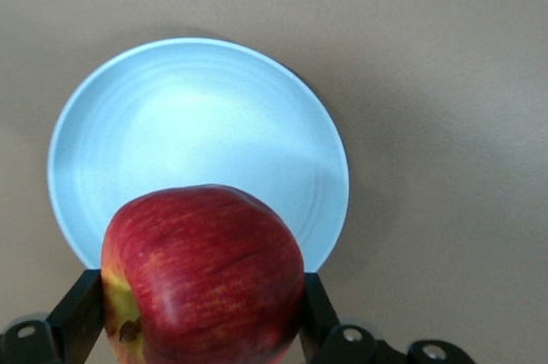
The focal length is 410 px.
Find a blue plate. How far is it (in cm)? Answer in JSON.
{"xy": [177, 112], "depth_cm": 27.8}
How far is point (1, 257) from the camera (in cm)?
33.2
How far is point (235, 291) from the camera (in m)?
0.114
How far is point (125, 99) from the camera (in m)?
0.273
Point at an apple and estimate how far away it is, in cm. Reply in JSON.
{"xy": [203, 264], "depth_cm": 11.6}
